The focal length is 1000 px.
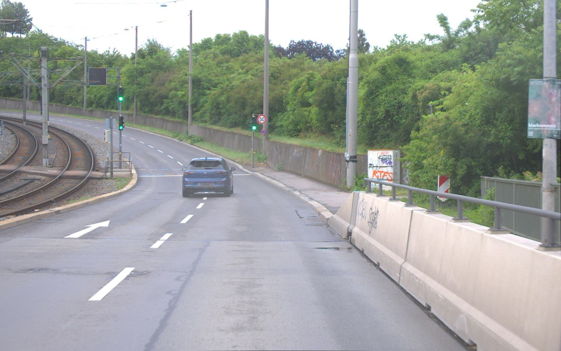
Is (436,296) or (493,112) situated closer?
(436,296)

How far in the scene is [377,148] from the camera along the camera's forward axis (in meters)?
41.1

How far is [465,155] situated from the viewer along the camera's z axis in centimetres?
2462

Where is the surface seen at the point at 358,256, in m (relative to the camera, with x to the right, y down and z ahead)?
(1.24, 1.30, 15.43)

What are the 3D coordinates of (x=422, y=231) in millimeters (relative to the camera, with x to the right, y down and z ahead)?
(1659, 684, 11519)

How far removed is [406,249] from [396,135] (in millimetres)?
28911

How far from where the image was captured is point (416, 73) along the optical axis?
131 feet

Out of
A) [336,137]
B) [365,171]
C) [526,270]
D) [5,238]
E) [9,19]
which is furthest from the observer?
[336,137]

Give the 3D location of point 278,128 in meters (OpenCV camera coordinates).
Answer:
(0.02, -3.05, 70.73)

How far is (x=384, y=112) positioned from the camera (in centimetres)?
4052

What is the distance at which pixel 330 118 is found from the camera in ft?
172

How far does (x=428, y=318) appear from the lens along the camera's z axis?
972 centimetres

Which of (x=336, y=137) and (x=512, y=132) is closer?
(x=512, y=132)

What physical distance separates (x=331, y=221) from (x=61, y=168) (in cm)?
3458

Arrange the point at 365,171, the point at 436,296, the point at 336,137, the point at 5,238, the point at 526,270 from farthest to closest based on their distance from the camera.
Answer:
the point at 336,137 > the point at 365,171 > the point at 5,238 > the point at 436,296 > the point at 526,270

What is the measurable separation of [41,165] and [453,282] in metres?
49.8

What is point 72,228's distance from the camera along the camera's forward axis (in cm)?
2012

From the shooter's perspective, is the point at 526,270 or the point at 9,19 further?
the point at 9,19

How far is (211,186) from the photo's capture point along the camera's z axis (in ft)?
116

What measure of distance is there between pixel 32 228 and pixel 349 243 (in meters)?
6.81

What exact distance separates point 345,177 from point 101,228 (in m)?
21.3

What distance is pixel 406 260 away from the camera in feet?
40.3

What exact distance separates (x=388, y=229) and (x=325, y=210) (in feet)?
40.6
